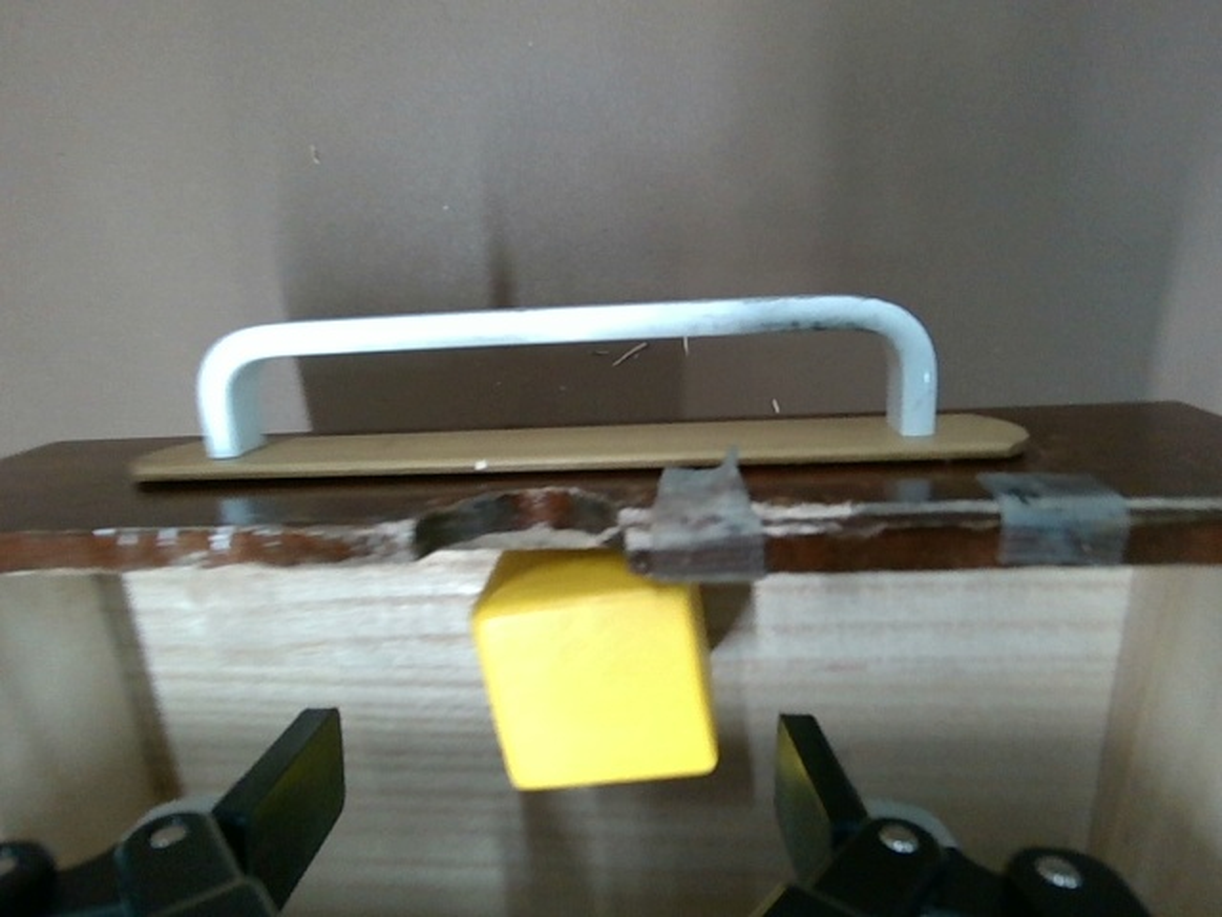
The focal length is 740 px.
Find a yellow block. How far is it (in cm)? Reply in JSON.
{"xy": [592, 648], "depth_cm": 16.7}
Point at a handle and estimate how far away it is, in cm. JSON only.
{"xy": [226, 390], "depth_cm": 17.1}
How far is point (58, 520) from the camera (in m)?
0.154
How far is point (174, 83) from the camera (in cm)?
29.5
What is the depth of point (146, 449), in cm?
20.9
